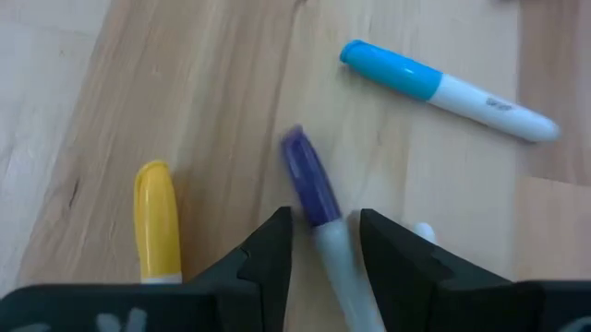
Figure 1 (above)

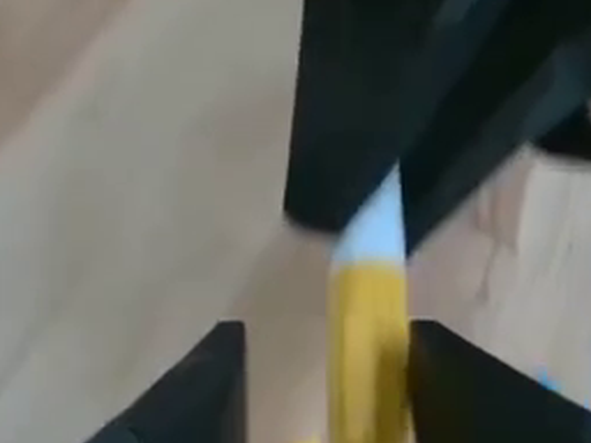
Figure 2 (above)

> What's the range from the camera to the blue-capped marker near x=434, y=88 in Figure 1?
The distance between the lens and the blue-capped marker near x=434, y=88 in Figure 1 is 10.6 centimeters.
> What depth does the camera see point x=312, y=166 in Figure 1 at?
The camera sees point x=312, y=166 in Figure 1 at a depth of 10.0 centimeters.
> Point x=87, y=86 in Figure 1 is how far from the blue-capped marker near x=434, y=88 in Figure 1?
In the real scene, the blue-capped marker near x=434, y=88 in Figure 1 and point x=87, y=86 in Figure 1 are separated by 12.7 centimeters, point to point.
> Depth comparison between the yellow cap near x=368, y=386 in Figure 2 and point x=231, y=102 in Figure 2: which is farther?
Seen from the camera, of the yellow cap near x=368, y=386 in Figure 2 and point x=231, y=102 in Figure 2 the further one is point x=231, y=102 in Figure 2.
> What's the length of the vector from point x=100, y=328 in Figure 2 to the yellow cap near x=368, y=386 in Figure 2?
The Euclidean distance from point x=100, y=328 in Figure 2 to the yellow cap near x=368, y=386 in Figure 2 measures 13.0 centimeters.
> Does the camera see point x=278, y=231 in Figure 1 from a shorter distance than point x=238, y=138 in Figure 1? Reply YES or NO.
YES
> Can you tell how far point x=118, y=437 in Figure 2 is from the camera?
The depth at point x=118, y=437 in Figure 2 is 7.0 centimeters.
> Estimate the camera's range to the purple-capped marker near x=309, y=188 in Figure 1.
The distance between the lens and the purple-capped marker near x=309, y=188 in Figure 1 is 9.9 centimeters.
